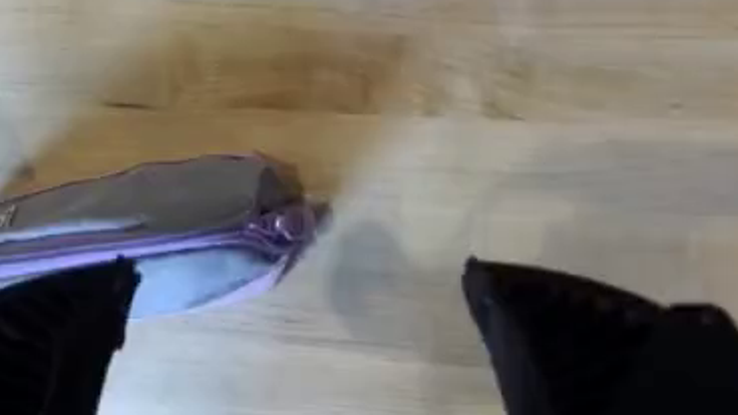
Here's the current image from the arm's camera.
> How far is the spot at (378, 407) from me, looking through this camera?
16.6 in
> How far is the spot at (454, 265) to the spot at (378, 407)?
3.7 in
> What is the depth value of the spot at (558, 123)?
16.4 in
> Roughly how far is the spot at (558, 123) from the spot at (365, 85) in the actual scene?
4.3 in
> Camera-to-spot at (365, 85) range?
17.1 in
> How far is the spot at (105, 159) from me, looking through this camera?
17.9 in
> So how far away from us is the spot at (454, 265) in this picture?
16.6 in
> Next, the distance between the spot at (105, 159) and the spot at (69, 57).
2.9 in
